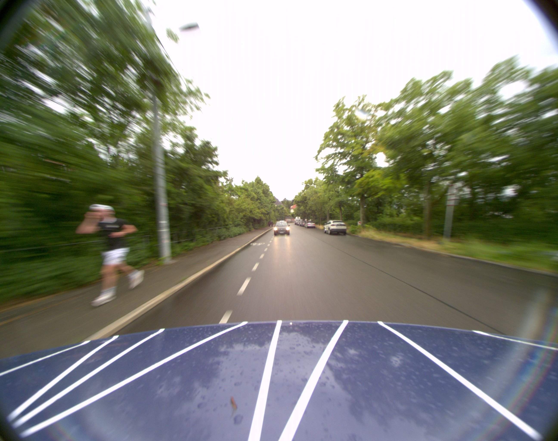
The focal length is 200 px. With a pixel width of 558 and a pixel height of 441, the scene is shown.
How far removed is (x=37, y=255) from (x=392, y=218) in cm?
2743

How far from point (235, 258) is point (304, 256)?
3.19 metres

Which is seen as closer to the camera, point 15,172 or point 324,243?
point 15,172

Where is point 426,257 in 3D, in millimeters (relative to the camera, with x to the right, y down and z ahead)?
(6507, 1532, 8688)

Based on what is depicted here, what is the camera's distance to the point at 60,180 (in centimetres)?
408

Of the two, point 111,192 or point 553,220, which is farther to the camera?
point 553,220

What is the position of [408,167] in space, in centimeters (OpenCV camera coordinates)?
(699, -301, 1070)

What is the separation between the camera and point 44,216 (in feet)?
13.4

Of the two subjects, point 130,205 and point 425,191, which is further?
point 425,191

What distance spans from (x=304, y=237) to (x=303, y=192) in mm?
32547

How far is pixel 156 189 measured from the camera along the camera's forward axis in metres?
7.19

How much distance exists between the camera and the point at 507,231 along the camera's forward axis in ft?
31.8

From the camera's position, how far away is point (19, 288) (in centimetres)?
369

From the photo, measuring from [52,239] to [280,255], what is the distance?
733cm

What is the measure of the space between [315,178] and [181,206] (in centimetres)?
4285

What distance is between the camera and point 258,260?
8.44 meters

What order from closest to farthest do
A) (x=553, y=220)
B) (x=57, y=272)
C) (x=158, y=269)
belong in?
(x=57, y=272) < (x=158, y=269) < (x=553, y=220)

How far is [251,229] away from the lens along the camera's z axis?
28.2 meters

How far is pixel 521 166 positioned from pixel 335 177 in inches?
510

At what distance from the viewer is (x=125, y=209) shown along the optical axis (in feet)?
19.5

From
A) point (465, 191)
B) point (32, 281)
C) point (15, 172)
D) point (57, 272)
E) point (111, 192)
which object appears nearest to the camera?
point (15, 172)

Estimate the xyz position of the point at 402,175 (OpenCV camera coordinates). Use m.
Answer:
(7.38, -2.85, 11.78)

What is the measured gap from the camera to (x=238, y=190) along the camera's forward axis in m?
28.8
